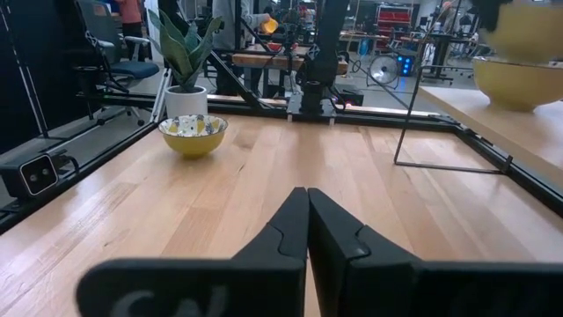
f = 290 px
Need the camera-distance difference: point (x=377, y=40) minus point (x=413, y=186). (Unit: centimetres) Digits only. 400.9
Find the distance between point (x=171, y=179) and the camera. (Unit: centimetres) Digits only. 47.4
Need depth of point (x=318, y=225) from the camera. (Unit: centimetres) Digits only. 8.2
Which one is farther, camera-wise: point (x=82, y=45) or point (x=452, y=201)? point (x=82, y=45)
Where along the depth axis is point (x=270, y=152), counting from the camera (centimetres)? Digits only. 58.0
